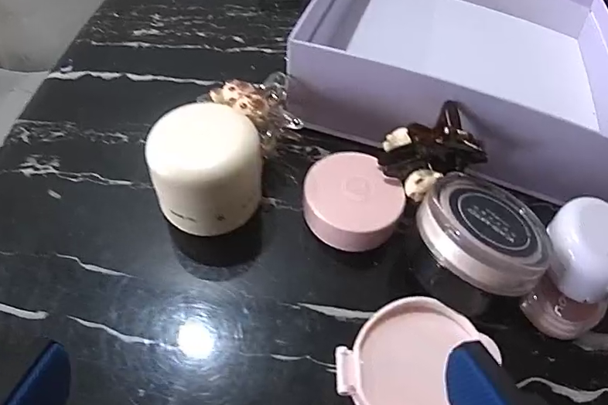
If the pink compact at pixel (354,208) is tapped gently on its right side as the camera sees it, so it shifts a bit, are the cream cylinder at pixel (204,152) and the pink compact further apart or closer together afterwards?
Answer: closer together
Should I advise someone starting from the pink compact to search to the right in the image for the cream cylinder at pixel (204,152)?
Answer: no
